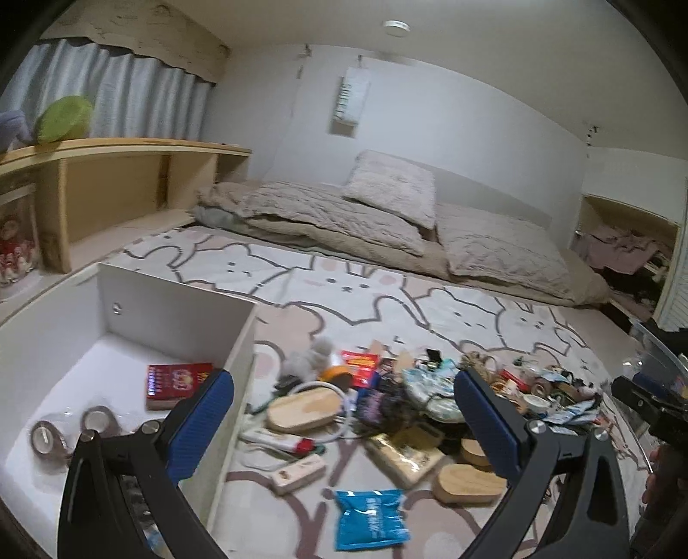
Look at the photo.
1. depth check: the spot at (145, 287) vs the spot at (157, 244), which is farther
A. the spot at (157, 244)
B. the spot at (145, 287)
A
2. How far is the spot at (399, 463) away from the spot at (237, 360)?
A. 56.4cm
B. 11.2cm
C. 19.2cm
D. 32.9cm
C
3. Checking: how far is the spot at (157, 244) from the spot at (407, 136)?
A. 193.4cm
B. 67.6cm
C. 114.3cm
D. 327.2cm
C
